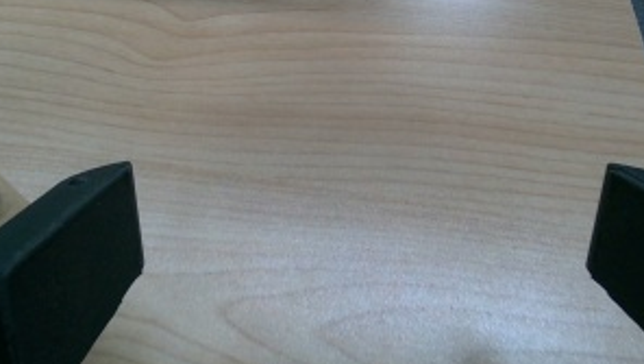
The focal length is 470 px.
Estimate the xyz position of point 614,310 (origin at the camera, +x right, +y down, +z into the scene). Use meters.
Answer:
(0.081, 0.035, 0.132)

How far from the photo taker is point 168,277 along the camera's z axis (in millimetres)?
141

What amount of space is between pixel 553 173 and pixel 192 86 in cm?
13.3

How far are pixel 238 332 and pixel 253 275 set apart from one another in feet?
0.05

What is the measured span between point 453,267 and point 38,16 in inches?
8.01

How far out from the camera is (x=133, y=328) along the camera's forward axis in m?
0.13

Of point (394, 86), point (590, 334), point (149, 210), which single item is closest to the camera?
point (590, 334)

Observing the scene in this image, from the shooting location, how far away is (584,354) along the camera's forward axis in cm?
12.6

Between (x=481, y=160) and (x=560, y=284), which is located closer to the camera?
(x=560, y=284)

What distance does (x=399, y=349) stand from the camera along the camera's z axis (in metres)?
0.13

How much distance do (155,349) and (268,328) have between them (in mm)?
31

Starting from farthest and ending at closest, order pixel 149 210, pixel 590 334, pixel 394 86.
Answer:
pixel 394 86, pixel 149 210, pixel 590 334

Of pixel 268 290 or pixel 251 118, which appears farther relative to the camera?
pixel 251 118

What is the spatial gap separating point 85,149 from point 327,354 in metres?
0.11

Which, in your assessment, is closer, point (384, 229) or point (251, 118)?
point (384, 229)

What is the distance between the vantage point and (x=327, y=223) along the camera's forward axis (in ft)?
0.49

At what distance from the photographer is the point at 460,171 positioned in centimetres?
15.7

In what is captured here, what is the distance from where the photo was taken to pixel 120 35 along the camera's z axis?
0.647ft

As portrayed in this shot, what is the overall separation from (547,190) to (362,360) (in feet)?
0.26

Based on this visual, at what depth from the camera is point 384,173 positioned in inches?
6.19

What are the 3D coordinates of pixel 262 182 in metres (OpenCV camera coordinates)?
(-0.020, 0.000, 0.157)

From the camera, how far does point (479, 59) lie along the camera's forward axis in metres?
0.18

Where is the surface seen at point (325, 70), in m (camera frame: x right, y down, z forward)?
(0.001, -0.043, 0.183)
